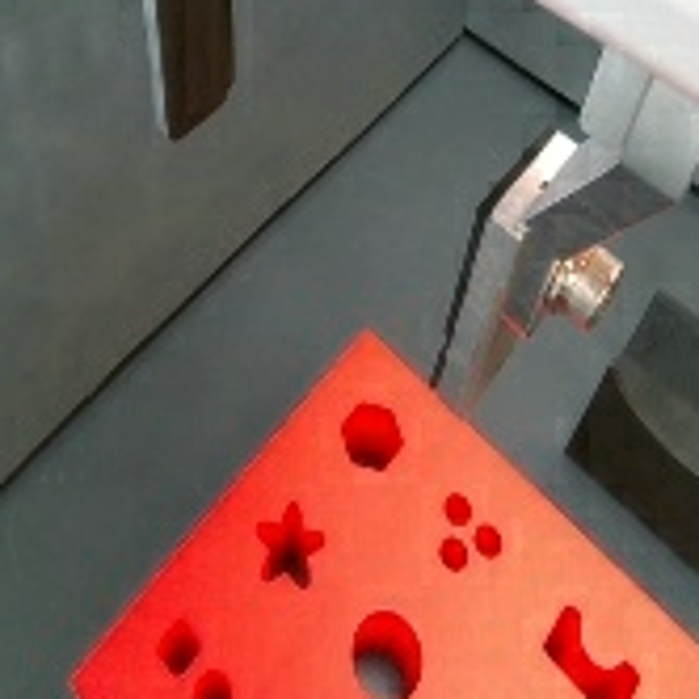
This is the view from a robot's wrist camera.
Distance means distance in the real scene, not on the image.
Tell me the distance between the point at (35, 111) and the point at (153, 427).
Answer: 6.7 inches.
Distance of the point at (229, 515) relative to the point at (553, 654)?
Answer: 7.3 inches.
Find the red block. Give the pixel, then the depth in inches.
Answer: (385, 637), 14.1 inches
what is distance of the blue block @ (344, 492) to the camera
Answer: Not in the image.
